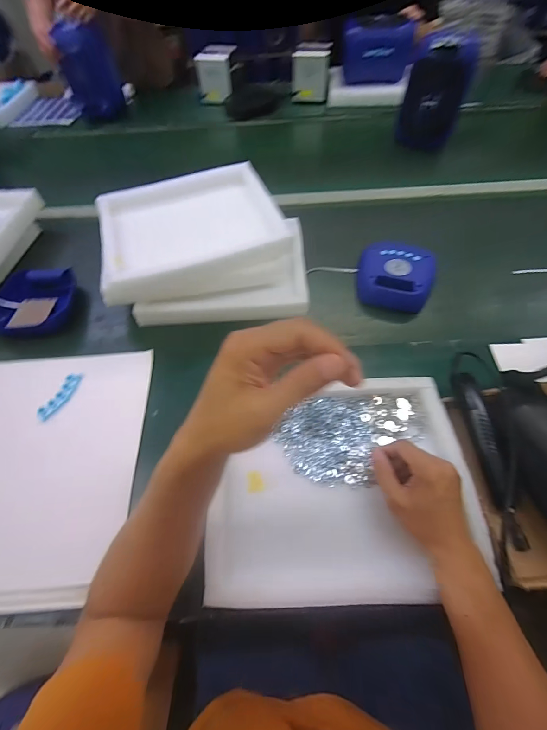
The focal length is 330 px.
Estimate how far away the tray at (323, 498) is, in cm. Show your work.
Opposite edges: (204, 530), (489, 532)
Real span ~ 40.9 cm
Span in pixels = sqrt((489 - 204)**2 + (532 - 530)**2) = 285 px
Distance from the camera = focal length * real span / span in pixels = 330 * 40.9 / 285 = 47.4 cm
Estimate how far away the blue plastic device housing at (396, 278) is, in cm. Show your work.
Opposite edges: (356, 278), (435, 278)
Real span ~ 17.3 cm
Span in pixels = 435 - 356 = 79 px
Distance from the camera = focal length * real span / span in pixels = 330 * 17.3 / 79 = 72.3 cm
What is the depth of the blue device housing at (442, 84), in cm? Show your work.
Opposite edges: (456, 31), (416, 151)
Real span ~ 37.8 cm
Span in pixels = sqrt((456 - 416)**2 + (151 - 31)**2) = 126 px
Distance from the camera = focal length * real span / span in pixels = 330 * 37.8 / 126 = 99.0 cm
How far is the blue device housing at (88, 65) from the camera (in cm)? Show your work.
Opposite edges: (65, 19), (109, 122)
Real span ~ 40.1 cm
Span in pixels = sqrt((109 - 65)**2 + (122 - 19)**2) = 112 px
Distance from the camera = focal length * real span / span in pixels = 330 * 40.1 / 112 = 118.2 cm
